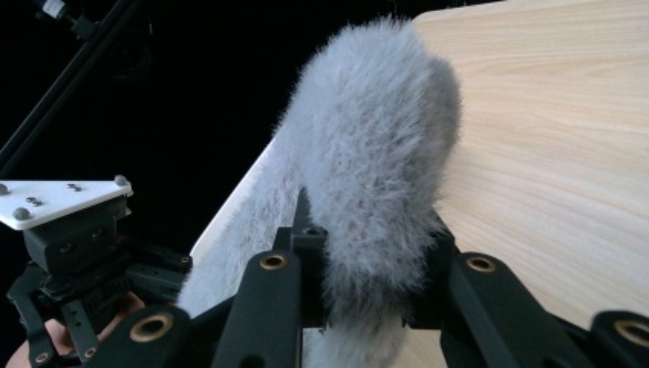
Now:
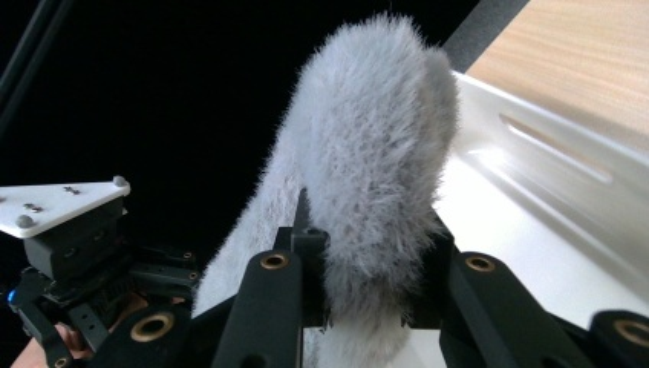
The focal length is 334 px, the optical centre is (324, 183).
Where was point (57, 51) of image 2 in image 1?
[52, 125]
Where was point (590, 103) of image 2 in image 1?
hidden
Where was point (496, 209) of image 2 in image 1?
hidden
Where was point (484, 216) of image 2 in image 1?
hidden
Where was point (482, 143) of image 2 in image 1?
hidden
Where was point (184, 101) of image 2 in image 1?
[153, 164]
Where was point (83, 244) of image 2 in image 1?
moved
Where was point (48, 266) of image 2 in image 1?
moved
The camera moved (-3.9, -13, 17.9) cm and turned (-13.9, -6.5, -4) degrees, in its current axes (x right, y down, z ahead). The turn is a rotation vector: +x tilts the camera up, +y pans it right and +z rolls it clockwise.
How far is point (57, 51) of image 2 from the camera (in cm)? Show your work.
Match in image 1: (52, 125)
Lens distortion: small
Without the rotation = (52, 125) rotated by (13.9, 6.5, 4) degrees = (99, 27)
Parallax in x = 99 - 57 = 42 px
Pixels from centre = 99 - 324 = -225 px
Depth = (focal length · move right - pixels from centre · move ahead) / parallax = (334 · (-3.9) - (-225) · 17.9) / 42 = (-1302.6 - (-4027.5)) / 42 = 2724.9 / 42 = 64.9 cm
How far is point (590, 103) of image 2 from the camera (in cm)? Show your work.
Match in image 1: hidden, so can't triangulate
Estimated depth ≈ 23.9 cm
